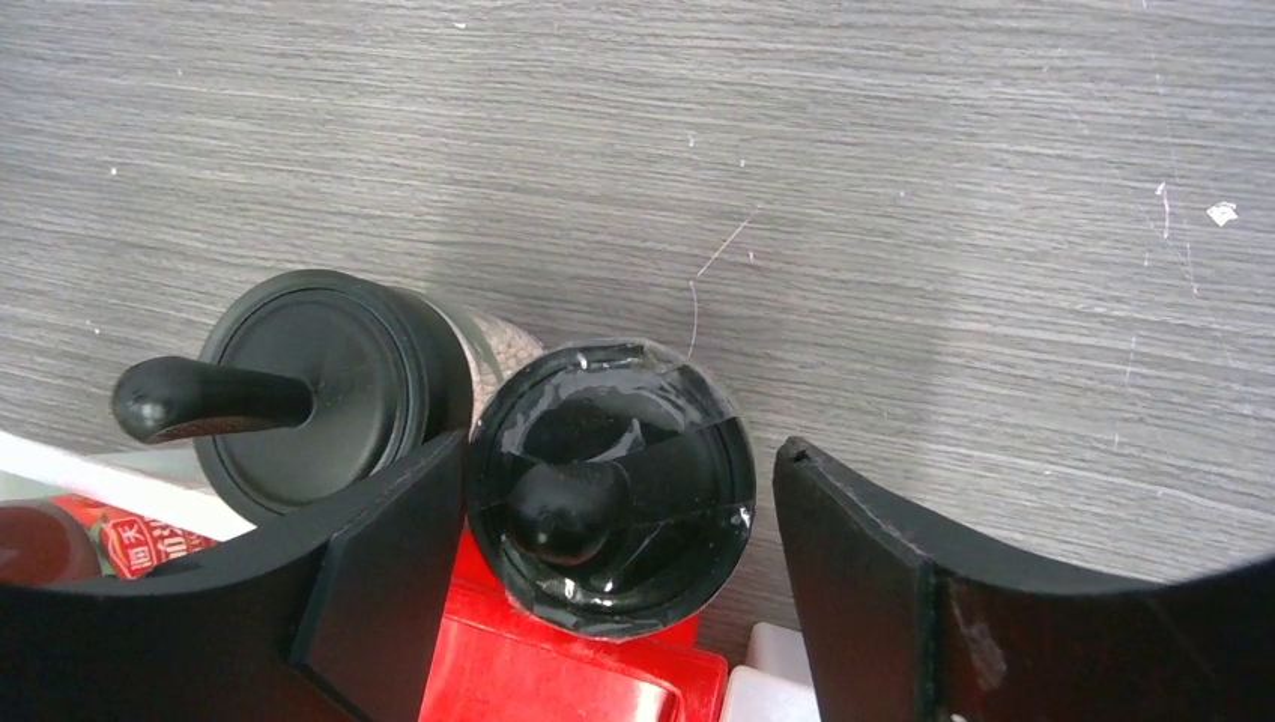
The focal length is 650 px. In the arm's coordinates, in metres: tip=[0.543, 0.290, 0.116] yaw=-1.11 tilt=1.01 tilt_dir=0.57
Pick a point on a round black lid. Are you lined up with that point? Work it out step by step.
Round black lid: pixel (612, 480)
Spot straight below the gripper: (616, 447)
Error right in the image ≈ 0.004 m
Error up in the image ≈ -0.005 m
Image right, in the arm's axes = (cos(yaw), sin(yaw)) = (cos(-1.11), sin(-1.11)) = (0.445, -0.896)
Image up, in the arm's axes = (-sin(yaw), cos(yaw)) = (0.896, 0.445)
Move = error right × image right + error up × image up = 0.004 × (0.445, -0.896) + (-0.005) × (0.896, 0.445) = (-0.003, -0.006) m
Goal = tip + move = (0.543, 0.290) + (-0.003, -0.006) = (0.540, 0.284) m
Distance to move = √((-0.003)² + (-0.006)²) = 0.007 m
Lined up (within 0.02 m)? 0.007 < 0.02, so yes
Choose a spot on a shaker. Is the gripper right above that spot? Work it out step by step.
Shaker: pixel (352, 367)
Spot straight below the gripper: (616, 447)
Error right in the image ≈ -0.055 m
Error up in the image ≈ 0.017 m
Image right, in the arm's axes = (cos(yaw), sin(yaw)) = (cos(-1.11), sin(-1.11)) = (0.445, -0.896)
Image up, in the arm's axes = (-sin(yaw), cos(yaw)) = (0.896, 0.445)
Move = error right × image right + error up × image up = -0.055 × (0.445, -0.896) + 0.017 × (0.896, 0.445) = (-0.009, 0.057) m
Goal = tip + move = (0.543, 0.290) + (-0.009, 0.057) = (0.534, 0.347) m
Distance to move = √((-0.009)² + 0.057²) = 0.058 m
Lined up (within 0.02 m)? 0.058 ≥ 0.02, so no
